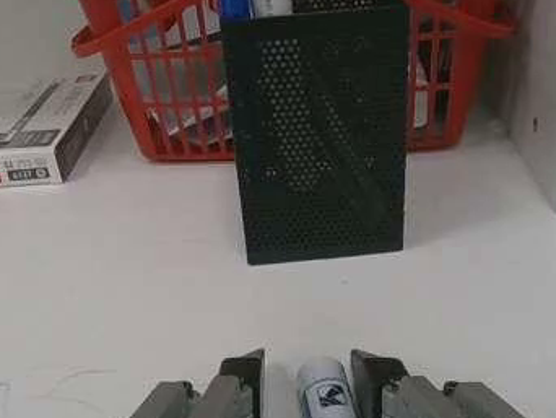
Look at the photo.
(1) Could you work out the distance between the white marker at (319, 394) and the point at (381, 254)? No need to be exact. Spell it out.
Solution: one hundred four millimetres
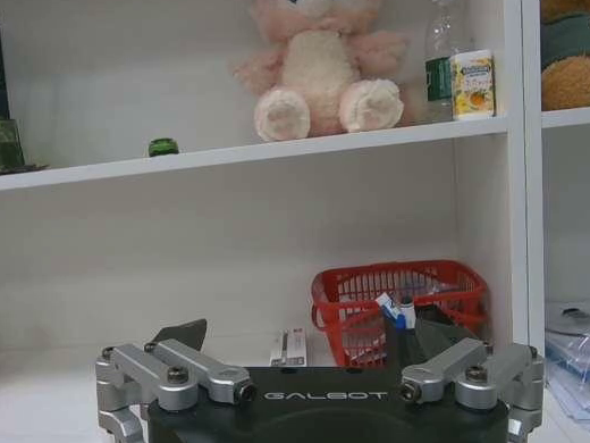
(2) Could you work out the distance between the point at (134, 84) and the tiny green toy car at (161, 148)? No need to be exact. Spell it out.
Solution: two hundred fifty-four millimetres
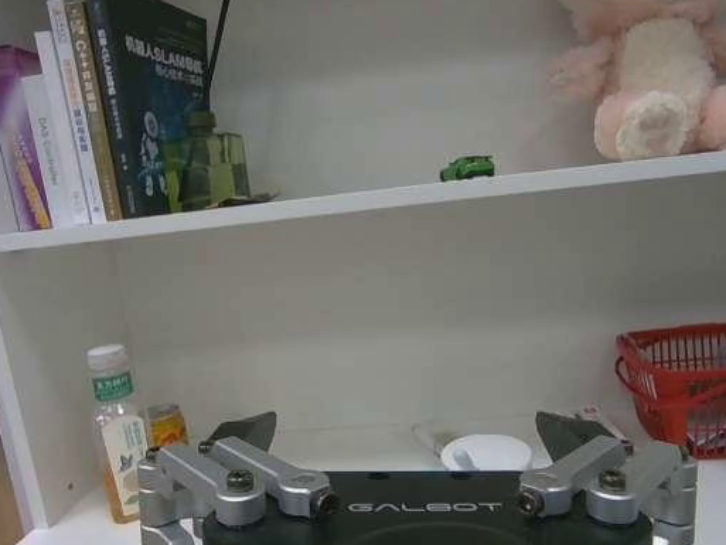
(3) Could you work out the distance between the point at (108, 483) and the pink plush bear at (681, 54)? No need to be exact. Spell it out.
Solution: seven hundred ninety-four millimetres
